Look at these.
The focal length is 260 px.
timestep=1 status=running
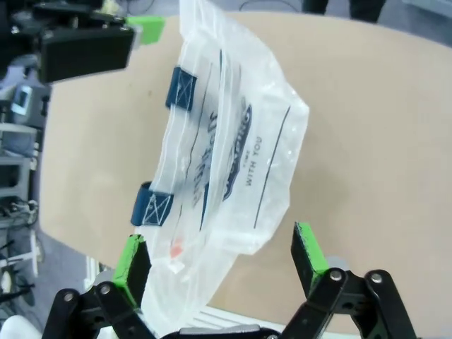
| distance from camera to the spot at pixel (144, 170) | 51 centimetres |
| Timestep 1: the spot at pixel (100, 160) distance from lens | 54 centimetres |
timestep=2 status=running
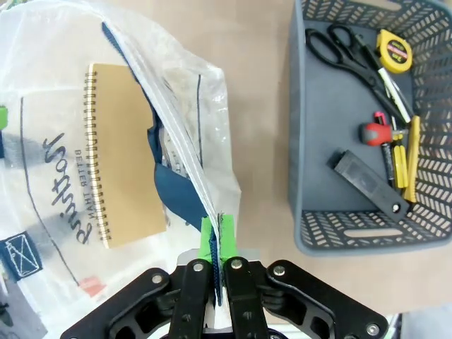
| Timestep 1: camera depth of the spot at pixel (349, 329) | 40 centimetres |
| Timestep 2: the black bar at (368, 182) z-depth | 32 centimetres |
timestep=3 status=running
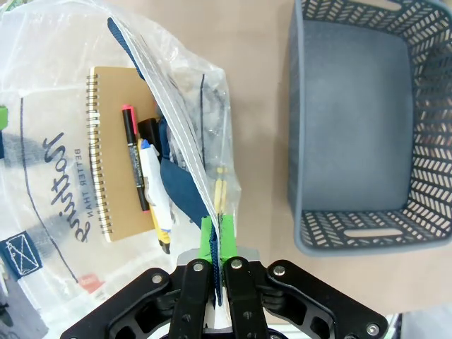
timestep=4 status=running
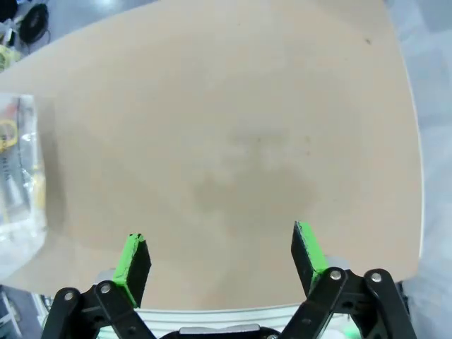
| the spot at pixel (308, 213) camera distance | 40 centimetres |
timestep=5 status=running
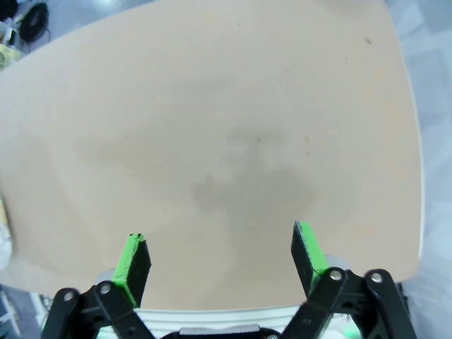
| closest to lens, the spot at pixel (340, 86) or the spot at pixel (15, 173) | The spot at pixel (340, 86) |
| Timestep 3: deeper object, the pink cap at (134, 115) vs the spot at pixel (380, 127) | The spot at pixel (380, 127) |
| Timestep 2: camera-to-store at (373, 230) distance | 28 centimetres |
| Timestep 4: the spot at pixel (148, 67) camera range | 41 centimetres |
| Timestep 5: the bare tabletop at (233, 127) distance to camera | 40 centimetres |
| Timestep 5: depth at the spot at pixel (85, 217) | 44 centimetres |
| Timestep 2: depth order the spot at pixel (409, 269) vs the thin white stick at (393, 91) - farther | The spot at pixel (409, 269) |
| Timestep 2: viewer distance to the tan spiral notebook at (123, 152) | 27 centimetres |
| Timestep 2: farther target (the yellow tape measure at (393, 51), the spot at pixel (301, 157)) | The yellow tape measure at (393, 51) |
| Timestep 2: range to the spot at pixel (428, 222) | 27 centimetres |
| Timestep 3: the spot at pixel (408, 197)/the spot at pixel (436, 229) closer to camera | The spot at pixel (436, 229) |
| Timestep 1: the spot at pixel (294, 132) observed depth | 42 centimetres |
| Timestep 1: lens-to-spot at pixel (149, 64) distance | 51 centimetres |
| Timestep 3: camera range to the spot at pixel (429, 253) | 35 centimetres |
